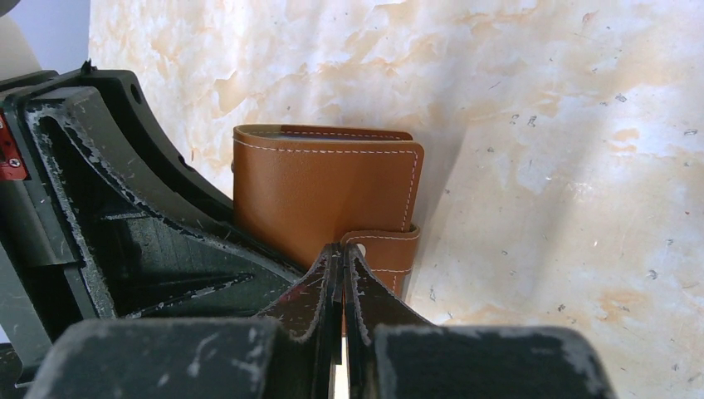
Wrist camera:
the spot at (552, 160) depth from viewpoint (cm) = 13.8
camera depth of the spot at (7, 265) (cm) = 11.5
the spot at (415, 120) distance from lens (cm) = 17.3
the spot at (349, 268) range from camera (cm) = 11.2
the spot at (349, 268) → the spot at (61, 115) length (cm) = 9.3
